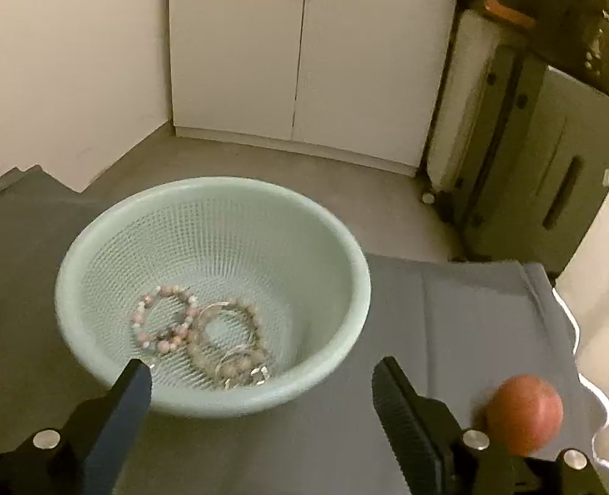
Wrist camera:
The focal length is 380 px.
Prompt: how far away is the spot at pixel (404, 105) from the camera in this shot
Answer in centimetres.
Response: 124.1

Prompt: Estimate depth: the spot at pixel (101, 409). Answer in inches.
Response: 3.1

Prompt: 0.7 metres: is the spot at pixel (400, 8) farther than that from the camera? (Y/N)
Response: Y

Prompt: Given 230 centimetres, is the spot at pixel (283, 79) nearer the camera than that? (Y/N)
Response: Y

